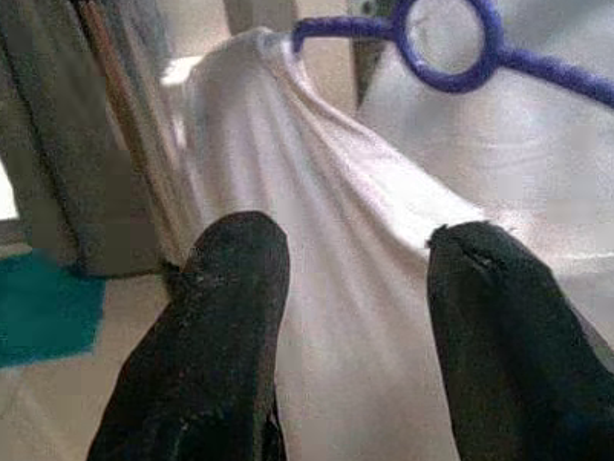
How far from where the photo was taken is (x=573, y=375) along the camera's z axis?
0.063 m

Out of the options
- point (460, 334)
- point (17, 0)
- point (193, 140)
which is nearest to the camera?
point (460, 334)

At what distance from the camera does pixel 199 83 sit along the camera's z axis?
32.0 centimetres

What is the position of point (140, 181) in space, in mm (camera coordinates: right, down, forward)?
(-64, -19, 237)

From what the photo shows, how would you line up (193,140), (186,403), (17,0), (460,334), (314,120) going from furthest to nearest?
(17,0) → (193,140) → (314,120) → (460,334) → (186,403)

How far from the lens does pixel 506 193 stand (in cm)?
33.1

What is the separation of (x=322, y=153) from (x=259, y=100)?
42mm

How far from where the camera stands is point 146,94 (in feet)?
0.709

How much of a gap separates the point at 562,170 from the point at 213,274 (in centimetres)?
26.9

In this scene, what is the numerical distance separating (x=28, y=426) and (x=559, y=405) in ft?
3.699

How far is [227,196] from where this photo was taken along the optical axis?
1.121 feet

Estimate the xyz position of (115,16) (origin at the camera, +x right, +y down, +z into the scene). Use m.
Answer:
(-0.061, -0.068, 0.194)

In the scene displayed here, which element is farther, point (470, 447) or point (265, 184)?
point (265, 184)

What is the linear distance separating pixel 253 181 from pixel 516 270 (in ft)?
0.826

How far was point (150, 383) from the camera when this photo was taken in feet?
0.215

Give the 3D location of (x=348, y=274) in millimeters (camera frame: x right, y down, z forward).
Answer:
(20, 22, 302)

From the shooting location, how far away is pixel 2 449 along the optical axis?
1.009 m

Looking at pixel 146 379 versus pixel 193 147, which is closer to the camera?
pixel 146 379

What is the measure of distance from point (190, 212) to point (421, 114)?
15.8 centimetres

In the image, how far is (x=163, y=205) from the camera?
0.245 meters

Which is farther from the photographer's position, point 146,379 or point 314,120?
point 314,120

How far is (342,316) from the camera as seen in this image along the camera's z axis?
0.324 meters
